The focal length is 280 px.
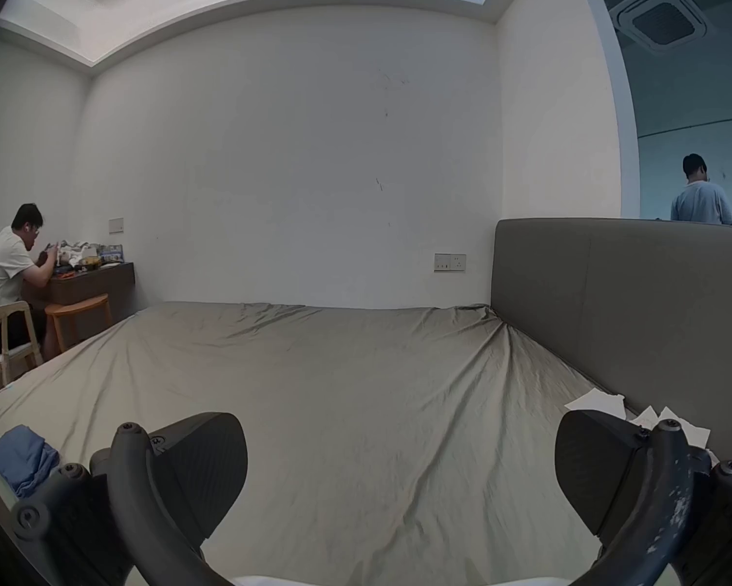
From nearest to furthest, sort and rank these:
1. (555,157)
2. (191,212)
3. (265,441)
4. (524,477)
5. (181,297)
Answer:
1. (524,477)
2. (265,441)
3. (555,157)
4. (191,212)
5. (181,297)

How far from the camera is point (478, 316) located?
1.323 m

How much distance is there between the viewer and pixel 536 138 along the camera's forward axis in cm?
95.2

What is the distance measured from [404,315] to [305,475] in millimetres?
990

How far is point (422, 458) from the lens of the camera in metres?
0.478

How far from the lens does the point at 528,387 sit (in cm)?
67.3

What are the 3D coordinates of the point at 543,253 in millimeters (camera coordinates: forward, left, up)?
(904, -675, 149)

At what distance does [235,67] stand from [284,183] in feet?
2.822

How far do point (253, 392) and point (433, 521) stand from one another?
0.551 meters

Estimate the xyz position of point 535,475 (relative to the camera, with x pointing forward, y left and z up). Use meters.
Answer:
(0.381, -0.302, -0.352)

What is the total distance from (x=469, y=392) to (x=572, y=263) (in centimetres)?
53.8

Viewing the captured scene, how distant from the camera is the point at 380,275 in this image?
4.747 feet

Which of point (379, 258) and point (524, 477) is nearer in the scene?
point (524, 477)

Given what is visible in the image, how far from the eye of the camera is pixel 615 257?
0.531m

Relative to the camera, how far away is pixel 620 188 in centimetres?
53.9

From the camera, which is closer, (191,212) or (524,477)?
(524,477)

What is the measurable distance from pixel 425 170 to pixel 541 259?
2.475ft

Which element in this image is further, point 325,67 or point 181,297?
point 181,297

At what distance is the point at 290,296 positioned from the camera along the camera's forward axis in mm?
1475

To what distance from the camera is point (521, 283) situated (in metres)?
1.082

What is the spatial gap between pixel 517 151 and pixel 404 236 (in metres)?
0.748

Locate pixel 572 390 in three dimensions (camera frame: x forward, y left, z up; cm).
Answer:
(61.7, -58.3, -29.5)

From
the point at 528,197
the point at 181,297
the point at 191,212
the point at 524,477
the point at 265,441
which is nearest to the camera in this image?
the point at 524,477
